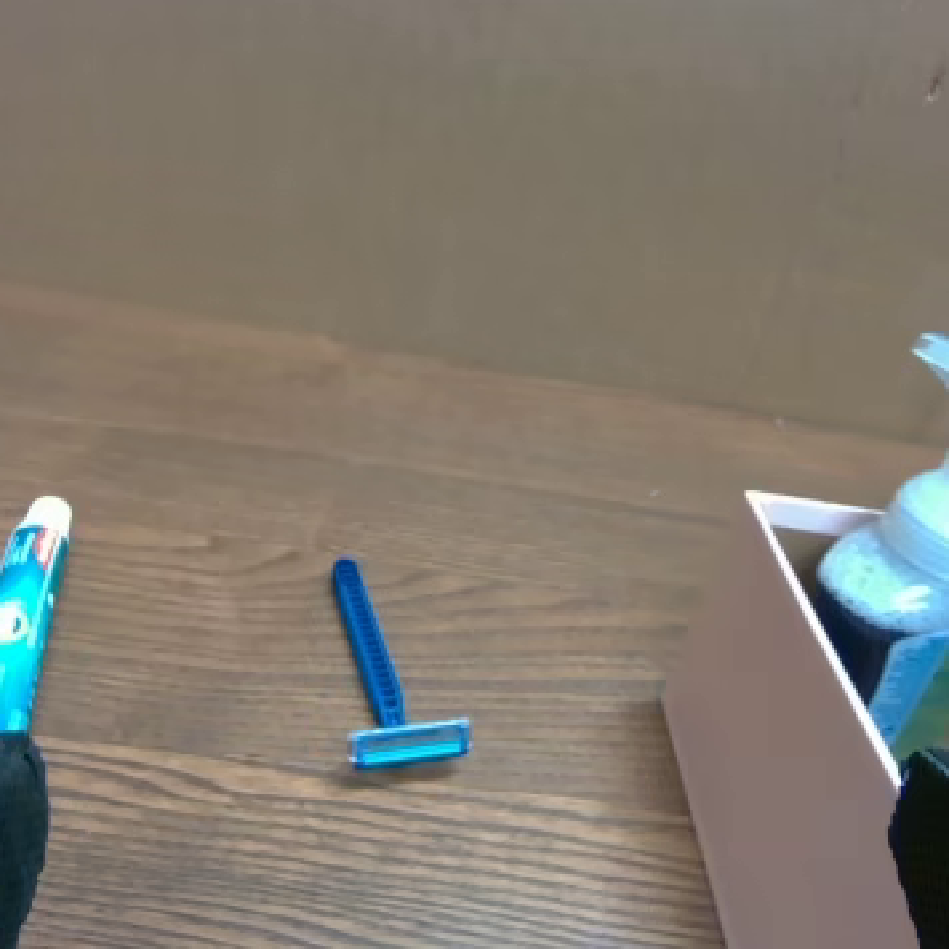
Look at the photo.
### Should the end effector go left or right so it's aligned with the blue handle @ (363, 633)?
left

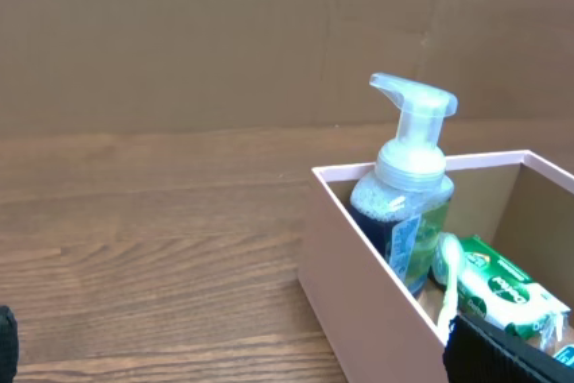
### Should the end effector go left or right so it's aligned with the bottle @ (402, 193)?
right

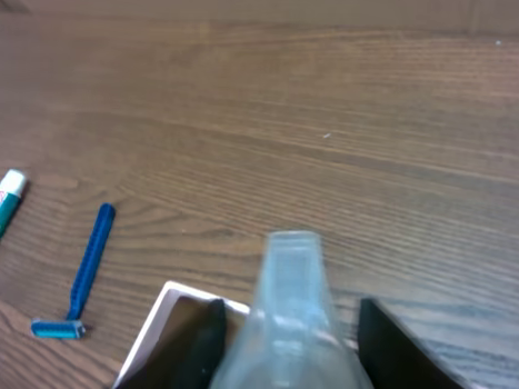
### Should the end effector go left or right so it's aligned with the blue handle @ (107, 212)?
left

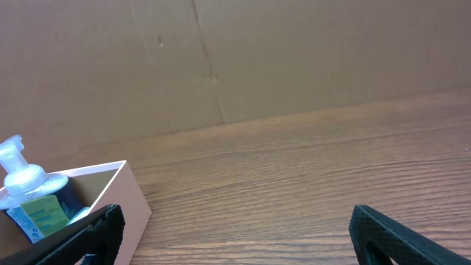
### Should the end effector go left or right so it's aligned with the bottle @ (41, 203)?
left

